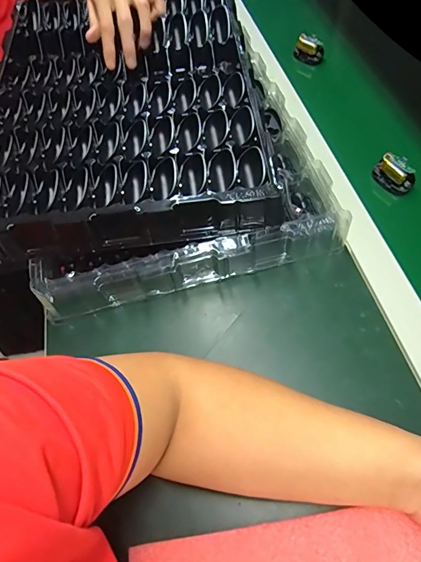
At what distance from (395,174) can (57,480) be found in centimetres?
47.4

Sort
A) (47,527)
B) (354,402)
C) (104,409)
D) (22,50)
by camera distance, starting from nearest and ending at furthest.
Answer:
1. (47,527)
2. (104,409)
3. (354,402)
4. (22,50)

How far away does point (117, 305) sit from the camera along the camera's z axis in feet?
1.385

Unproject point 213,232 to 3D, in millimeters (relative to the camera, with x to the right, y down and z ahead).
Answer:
(3, -50, 400)

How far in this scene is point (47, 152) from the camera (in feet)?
1.485

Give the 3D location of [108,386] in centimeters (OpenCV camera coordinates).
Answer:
(-6.2, 6.4, 23.5)

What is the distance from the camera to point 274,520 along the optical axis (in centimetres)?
30.2

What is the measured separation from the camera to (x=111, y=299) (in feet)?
1.347

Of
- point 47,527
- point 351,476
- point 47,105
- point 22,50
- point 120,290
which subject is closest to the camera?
point 47,527

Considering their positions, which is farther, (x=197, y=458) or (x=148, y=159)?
(x=148, y=159)

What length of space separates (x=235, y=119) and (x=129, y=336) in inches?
11.27

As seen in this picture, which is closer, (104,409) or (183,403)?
(104,409)

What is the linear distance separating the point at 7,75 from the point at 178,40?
0.246m

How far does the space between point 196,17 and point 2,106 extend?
0.992 ft

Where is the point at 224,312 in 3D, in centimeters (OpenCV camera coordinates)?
(1.5, 3.4, 41.5)

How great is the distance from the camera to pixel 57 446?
174mm

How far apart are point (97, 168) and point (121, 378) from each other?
0.263m

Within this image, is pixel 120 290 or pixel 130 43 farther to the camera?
pixel 130 43

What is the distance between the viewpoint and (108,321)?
42.4cm

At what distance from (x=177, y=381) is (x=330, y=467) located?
125mm

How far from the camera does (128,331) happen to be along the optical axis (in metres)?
0.423

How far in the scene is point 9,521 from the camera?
138 mm

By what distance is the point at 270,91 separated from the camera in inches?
20.85
